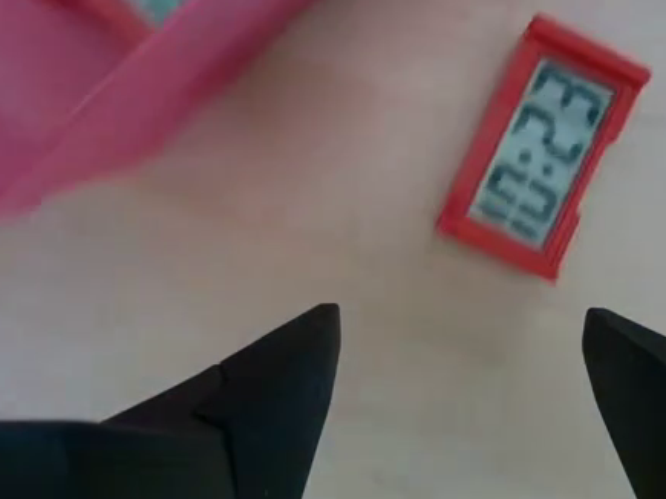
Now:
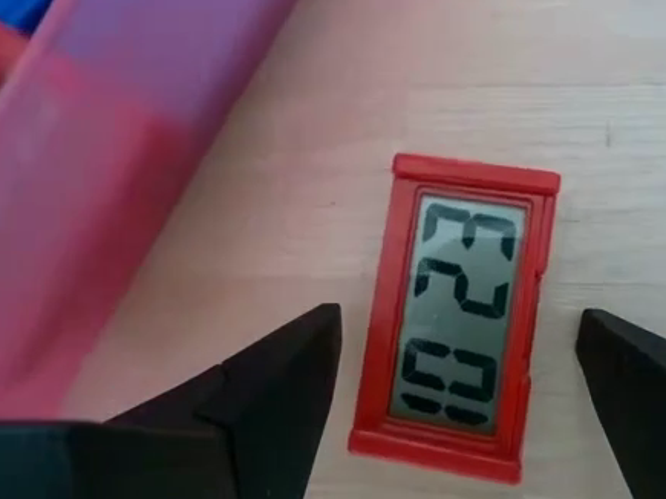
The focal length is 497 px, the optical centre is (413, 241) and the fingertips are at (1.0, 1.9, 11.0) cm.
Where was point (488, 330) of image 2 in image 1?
[559, 173]
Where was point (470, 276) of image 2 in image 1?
[558, 129]
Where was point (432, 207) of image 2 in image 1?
[546, 67]
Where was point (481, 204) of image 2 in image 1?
[583, 78]
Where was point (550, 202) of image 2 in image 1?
[634, 92]
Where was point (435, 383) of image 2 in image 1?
[509, 199]
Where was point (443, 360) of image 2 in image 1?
[519, 185]
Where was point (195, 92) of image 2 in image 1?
out of view
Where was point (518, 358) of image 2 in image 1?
[577, 195]
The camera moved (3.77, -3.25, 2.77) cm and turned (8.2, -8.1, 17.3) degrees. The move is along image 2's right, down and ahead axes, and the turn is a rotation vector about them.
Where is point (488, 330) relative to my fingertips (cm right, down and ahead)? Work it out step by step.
In image 1: (559, 173)
Lens distortion: small
With the camera's turn undone = (559, 173) rotated by (-8.2, 8.1, -17.3) degrees = (618, 190)
Shift in y = 190 - 330 = -140 px
Pixels from centre = 190 - 241 = -51 px
Depth = (focal length * move down - pixels from centre * move ahead) / shift = (497 * (-3.25) - (-51) * 2.77) / (-140) = (-1615.25 - (-141.27)) / (-140) = -1473.98 / (-140) = 10.5 cm
Right of the camera = (x - centre x) * depth / focal length = (488 - 413) * 10.5 / 497 = 1.6 cm
Down from the camera = (y - centre y) * depth / focal length = (330 - 241) * 10.5 / 497 = 1.9 cm
Offset = (right, down, depth) - fingertips = (1.6, 1.9, 10.5) - (1.0, 1.9, 11.0) = (0.6, 0.0, -0.5) cm
Between the fingers? yes
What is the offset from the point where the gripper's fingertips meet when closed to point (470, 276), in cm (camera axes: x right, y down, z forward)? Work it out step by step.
In image 1: (558, 129)
Lens distortion: small
With the camera's turn undone = (558, 129) rotated by (-8.2, 8.1, -17.3) degrees = (601, 148)
Shift in x = 601 - 470 = 131 px
Pixels from centre = 601 - 413 = 188 px
Depth = (focal length * move right - pixels from centre * move ahead) / shift = (497 * 3.77 - 188 * 2.77) / 131 = (1873.69 - 520.76) / 131 = 1352.93 / 131 = 10.3 cm
Right of the camera = (x - centre x) * depth / focal length = (470 - 413) * 10.3 / 497 = 1.2 cm
Down from the camera = (y - centre y) * depth / focal length = (276 - 241) * 10.3 / 497 = 0.7 cm
Offset = (right, down, depth) - fingertips = (1.2, 0.7, 10.3) - (1.0, 1.9, 11.0) = (0.2, -1.2, -0.7) cm
Between the fingers? maybe
